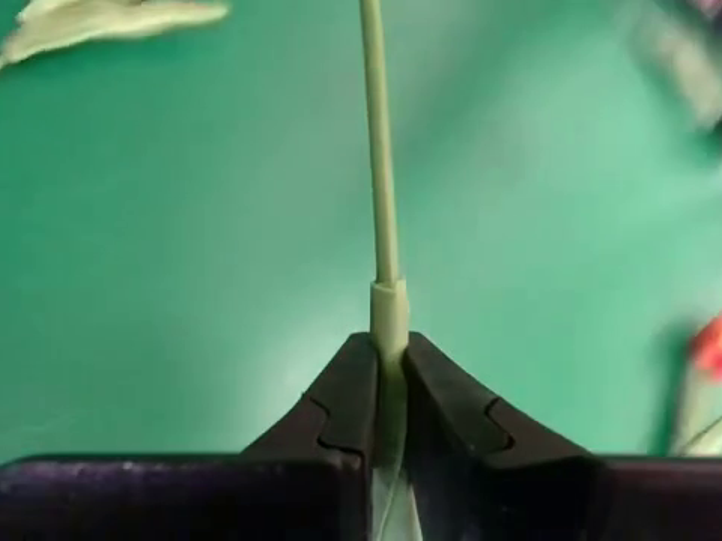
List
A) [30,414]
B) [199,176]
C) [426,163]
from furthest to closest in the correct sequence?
[426,163] → [199,176] → [30,414]

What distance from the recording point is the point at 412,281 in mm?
276

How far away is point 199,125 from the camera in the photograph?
0.244 meters

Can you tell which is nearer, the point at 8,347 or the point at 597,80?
the point at 8,347

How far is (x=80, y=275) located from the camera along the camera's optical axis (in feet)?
0.684

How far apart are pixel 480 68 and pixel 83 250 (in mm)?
268

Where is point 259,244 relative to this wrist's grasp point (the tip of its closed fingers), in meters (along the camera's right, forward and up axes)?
(-0.057, 0.135, 0.033)

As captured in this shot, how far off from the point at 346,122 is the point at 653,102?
0.906 ft

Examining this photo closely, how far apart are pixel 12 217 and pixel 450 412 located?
21.4cm

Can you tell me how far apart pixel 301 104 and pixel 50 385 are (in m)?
0.186

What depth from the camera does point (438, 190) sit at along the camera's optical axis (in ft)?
0.972

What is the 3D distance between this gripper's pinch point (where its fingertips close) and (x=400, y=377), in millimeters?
10

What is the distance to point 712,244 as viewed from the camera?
392 mm

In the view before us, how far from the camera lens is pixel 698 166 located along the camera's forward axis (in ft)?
1.331

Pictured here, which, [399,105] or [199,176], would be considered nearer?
[199,176]

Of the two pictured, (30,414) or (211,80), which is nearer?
(30,414)

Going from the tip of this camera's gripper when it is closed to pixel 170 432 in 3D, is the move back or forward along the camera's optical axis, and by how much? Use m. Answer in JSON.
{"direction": "forward", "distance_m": 0.101}

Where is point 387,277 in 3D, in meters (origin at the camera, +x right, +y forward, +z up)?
(0.006, 0.109, -0.002)

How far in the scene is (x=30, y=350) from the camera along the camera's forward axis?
19.5 centimetres

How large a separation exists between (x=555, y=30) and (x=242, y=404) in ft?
1.139

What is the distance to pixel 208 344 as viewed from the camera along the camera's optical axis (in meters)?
0.225

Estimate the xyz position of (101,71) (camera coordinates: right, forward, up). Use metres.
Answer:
(-0.126, 0.230, 0.097)

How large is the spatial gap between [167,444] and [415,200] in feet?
0.603

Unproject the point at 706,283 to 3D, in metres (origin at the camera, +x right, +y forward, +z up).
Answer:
(0.264, 0.380, -0.010)

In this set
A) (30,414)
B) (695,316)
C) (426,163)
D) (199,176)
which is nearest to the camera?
(30,414)

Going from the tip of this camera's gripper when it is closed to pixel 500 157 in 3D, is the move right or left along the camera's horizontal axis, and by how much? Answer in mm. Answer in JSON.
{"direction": "right", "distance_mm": 85}

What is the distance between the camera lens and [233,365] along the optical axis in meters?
0.227
